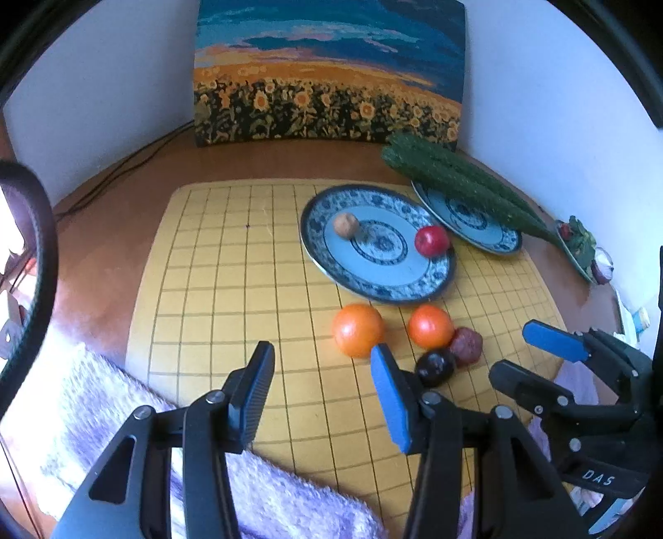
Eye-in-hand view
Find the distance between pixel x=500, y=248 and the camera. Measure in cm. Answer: Its depth is about 24.5cm.
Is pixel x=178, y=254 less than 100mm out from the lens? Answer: No.
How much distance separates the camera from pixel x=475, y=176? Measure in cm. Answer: The depth is 26.7cm.
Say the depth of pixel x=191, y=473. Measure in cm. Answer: Looks like 4.3cm.
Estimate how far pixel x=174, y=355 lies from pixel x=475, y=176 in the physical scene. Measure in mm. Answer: It comes to 376mm.
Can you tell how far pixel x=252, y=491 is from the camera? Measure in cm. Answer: 9.9cm.
